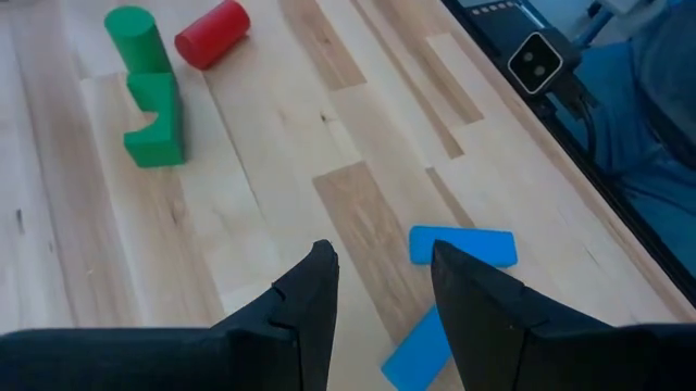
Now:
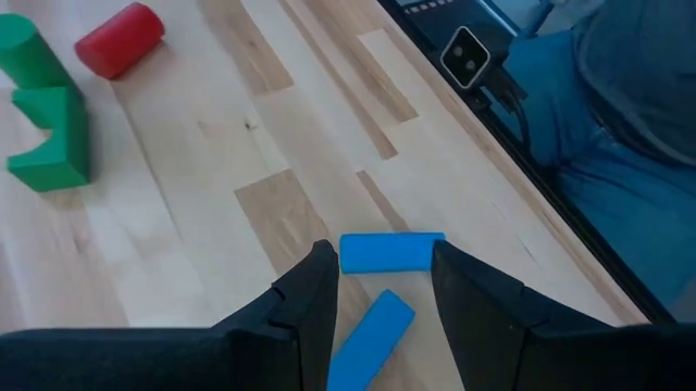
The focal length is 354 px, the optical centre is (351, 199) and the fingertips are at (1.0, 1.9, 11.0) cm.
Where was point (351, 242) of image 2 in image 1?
[422, 234]
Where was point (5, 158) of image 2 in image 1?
[123, 134]
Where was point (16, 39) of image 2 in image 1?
[139, 28]
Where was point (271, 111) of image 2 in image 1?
[345, 105]
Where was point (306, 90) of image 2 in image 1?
[377, 88]
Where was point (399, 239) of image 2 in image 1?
[466, 235]
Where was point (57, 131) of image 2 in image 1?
[163, 114]
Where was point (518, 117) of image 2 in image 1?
[586, 126]
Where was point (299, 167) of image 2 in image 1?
[372, 160]
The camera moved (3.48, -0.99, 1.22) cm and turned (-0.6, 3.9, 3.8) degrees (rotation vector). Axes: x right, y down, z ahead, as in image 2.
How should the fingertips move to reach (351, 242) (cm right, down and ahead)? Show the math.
In image 1: (422, 234)
Lens distortion: small
Corrected for the turn = (422, 234) rotated by (0.6, -3.9, -3.8) degrees = (399, 226)
Disparity in x = 399 - 351 = 48 px
Pixels from centre = 399 - 351 = 48 px
Depth = (focal length · move right - pixels from centre · move ahead) / disparity = (354 · 3.48 - 48 · 1.22) / 48 = (1231.92 - 58.56) / 48 = 1173.36 / 48 = 24.4 cm
Right of the camera = (x - centre x) · depth / focal length = (351 - 351) · 24.4 / 354 = 0.0 cm
Down from the camera = (y - centre y) · depth / focal length = (242 - 199) · 24.4 / 354 = 3.0 cm
From the fingertips = (right, down, depth) - fingertips = (0.0, 3.0, 24.4) - (1.0, 1.9, 11.0) = (-1.0, 1.1, 13.4) cm
Would closing now pinch that exact spot? no
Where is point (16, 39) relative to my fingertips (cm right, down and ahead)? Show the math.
In image 1: (139, 28)
Lens distortion: small
Corrected for the turn = (139, 28) rotated by (0.6, -3.9, -3.8) degrees = (92, 31)
Disparity in x = 92 - 16 = 76 px
Pixels from centre = 92 - 351 = -259 px
Depth = (focal length · move right - pixels from centre · move ahead) / disparity = (354 · 3.48 - (-259) · 1.22) / 76 = (1231.92 - (-315.98)) / 76 = 1547.9 / 76 = 20.4 cm
Right of the camera ≈ -19.5 cm
Down from the camera ≈ -9.3 cm
From the fingertips = (right, down, depth) - fingertips = (-19.5, -9.3, 20.4) - (1.0, 1.9, 11.0) = (-20.5, -11.2, 9.4) cm
Would closing now pinch that exact spot? no
